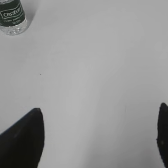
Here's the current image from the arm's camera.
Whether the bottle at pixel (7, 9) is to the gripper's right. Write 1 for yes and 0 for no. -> 0
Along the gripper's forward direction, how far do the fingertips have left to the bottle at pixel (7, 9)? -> About 0.323 m
